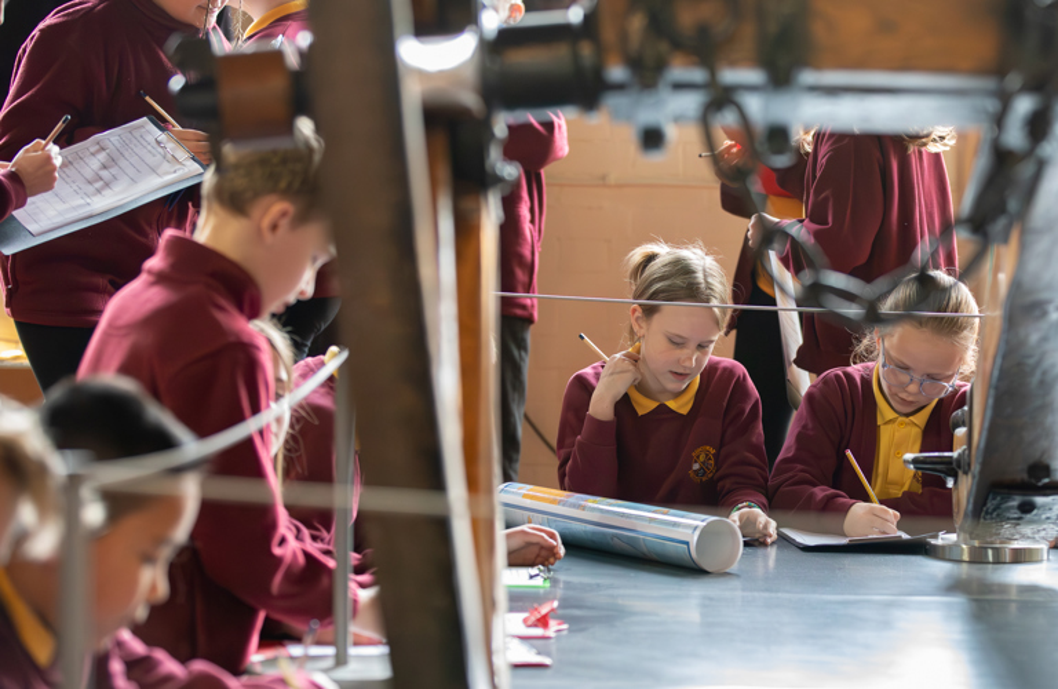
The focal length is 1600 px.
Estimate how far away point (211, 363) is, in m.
1.934
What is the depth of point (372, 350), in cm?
152.4
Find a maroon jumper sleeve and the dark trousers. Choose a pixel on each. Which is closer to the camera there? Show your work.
Maroon jumper sleeve: at (247, 528), depth ≈ 191.5 cm
Dark trousers: at (765, 369), depth ≈ 391.5 cm
Depths: 191.5 < 391.5
Closer: maroon jumper sleeve
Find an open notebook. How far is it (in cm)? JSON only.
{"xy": [849, 542], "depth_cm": 273.3}
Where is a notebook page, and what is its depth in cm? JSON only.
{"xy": [108, 175], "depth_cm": 262.5}
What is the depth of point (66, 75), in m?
2.714
